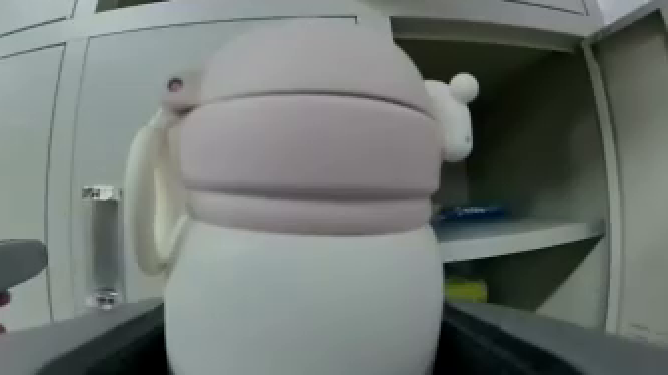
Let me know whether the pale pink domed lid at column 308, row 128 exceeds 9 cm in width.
nope

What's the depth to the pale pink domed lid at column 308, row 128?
Maybe 2.6 in.

